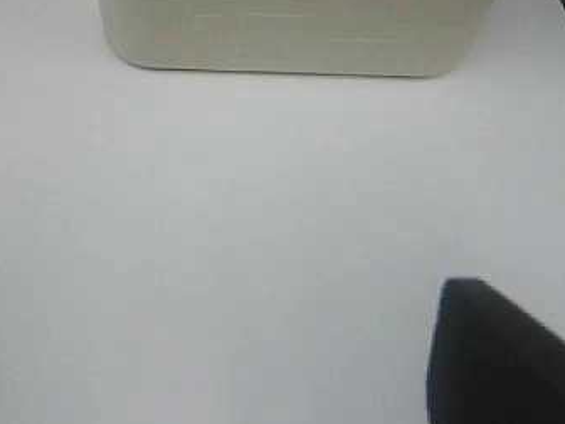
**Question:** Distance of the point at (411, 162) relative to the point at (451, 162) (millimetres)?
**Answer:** 20mm

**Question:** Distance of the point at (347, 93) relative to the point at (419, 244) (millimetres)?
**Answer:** 91mm

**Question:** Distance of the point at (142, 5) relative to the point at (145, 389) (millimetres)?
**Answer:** 166mm

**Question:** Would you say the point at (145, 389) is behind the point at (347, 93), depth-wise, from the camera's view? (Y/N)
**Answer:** N

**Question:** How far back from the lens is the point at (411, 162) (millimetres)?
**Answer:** 409mm

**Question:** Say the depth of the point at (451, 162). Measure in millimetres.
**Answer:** 412mm

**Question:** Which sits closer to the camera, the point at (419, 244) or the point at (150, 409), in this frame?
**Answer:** The point at (150, 409)

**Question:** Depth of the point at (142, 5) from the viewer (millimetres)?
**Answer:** 369mm

